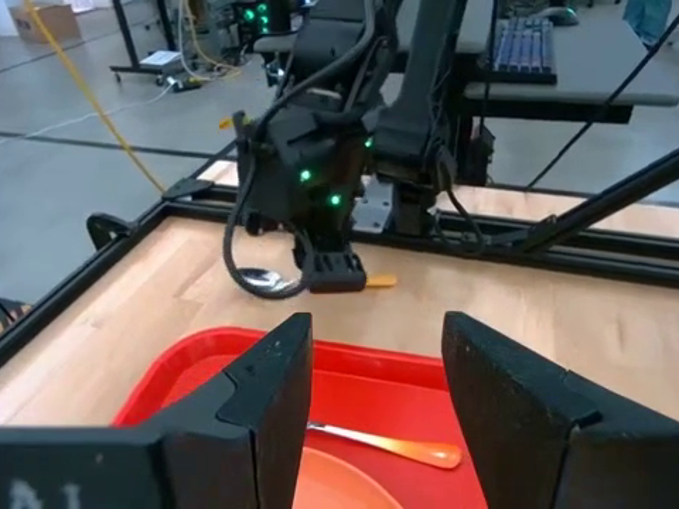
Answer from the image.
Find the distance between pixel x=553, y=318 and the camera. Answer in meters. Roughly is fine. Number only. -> 0.48
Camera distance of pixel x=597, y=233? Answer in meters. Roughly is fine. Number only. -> 0.56
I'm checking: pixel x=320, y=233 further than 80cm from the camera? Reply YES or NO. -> NO
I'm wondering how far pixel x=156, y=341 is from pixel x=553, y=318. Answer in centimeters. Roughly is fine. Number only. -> 42
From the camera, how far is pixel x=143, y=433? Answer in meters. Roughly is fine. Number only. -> 0.04
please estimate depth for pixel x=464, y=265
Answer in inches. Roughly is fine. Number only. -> 22
